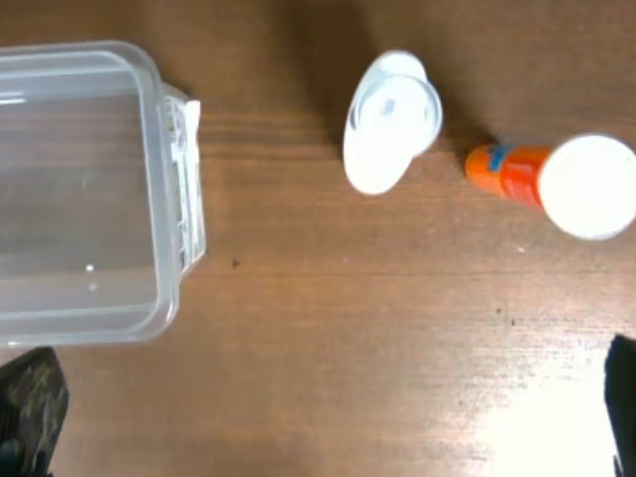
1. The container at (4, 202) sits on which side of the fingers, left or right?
left
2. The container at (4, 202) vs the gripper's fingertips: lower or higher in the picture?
higher
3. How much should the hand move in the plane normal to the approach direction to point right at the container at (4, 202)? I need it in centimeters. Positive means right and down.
(-20.2, 8.0)
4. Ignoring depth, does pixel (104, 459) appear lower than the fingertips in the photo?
yes
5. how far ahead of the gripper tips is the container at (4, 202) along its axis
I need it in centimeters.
22.9
